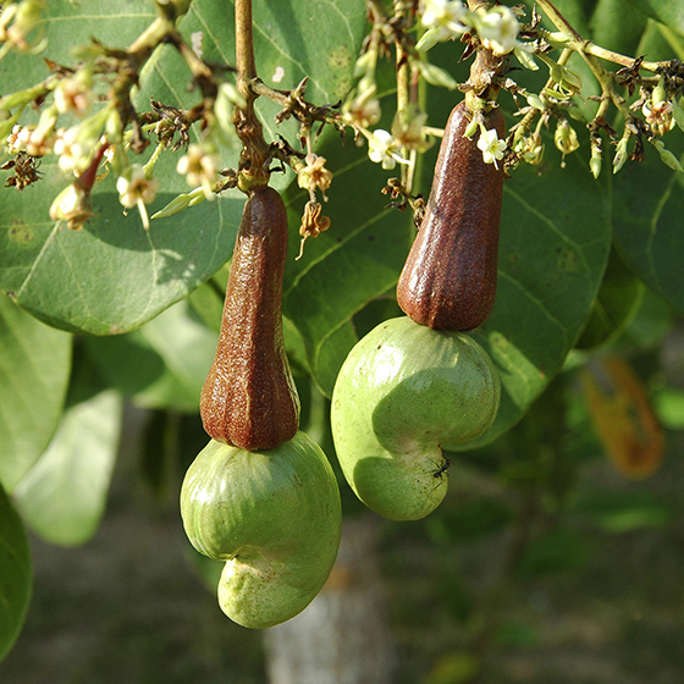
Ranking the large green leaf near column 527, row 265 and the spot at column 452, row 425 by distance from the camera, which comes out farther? The large green leaf near column 527, row 265 is the farther one.
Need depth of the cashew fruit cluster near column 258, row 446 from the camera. Maybe 214 mm.
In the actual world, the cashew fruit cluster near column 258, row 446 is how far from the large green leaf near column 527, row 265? The distance is about 78 mm.
